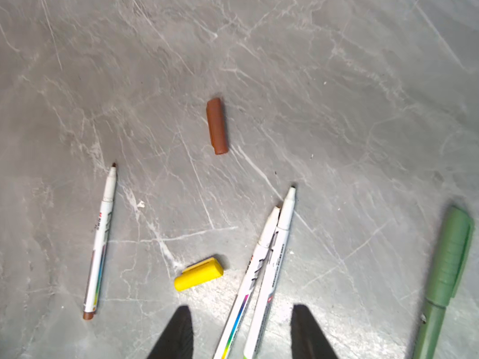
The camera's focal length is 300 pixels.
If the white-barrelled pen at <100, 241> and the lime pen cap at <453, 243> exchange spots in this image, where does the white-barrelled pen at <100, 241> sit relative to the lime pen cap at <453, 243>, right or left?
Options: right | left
right
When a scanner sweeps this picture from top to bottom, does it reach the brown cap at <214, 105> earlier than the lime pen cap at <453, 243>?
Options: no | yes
yes
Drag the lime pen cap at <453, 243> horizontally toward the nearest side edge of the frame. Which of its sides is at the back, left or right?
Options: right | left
left
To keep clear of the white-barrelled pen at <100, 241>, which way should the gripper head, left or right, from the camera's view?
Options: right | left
right
